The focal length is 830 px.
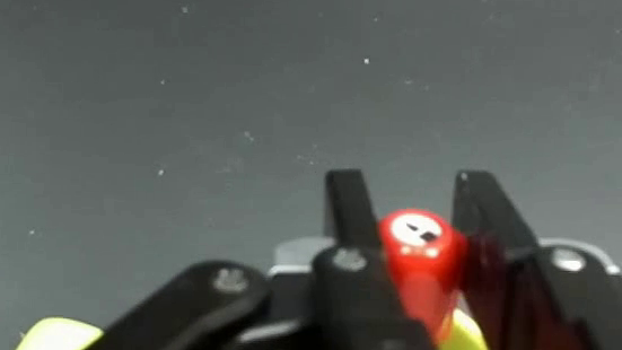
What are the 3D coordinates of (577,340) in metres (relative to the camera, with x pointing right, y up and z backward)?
(0.033, -0.020, -0.106)

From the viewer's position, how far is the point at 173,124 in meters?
0.296

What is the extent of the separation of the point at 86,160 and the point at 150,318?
18.3 centimetres

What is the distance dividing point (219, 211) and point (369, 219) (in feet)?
0.479

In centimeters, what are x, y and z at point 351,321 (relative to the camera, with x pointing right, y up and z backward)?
(0.5, -1.8, -10.6)

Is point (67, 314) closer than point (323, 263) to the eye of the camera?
No

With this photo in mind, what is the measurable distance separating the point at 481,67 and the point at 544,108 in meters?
0.030

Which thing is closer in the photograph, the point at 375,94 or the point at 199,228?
the point at 199,228

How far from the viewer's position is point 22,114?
0.934 feet

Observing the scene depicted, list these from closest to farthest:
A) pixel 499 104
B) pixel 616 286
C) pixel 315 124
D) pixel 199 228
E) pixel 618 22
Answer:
pixel 616 286 → pixel 199 228 → pixel 315 124 → pixel 499 104 → pixel 618 22

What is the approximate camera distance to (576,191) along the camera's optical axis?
322mm

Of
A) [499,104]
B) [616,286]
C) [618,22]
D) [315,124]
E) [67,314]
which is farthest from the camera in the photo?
[618,22]

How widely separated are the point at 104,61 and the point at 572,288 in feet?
0.720

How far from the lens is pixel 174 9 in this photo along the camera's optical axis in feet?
1.038

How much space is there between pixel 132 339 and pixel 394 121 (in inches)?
8.73

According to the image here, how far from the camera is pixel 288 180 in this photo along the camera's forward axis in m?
0.298

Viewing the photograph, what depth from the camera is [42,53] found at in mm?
296

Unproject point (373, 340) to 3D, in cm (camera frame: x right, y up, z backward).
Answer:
(0.7, -2.0, -10.1)

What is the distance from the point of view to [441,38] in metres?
0.338

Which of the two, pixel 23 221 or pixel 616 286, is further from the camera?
pixel 23 221

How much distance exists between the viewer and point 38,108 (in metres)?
0.287

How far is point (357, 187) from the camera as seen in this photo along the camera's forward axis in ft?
0.523

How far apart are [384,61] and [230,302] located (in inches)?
8.86
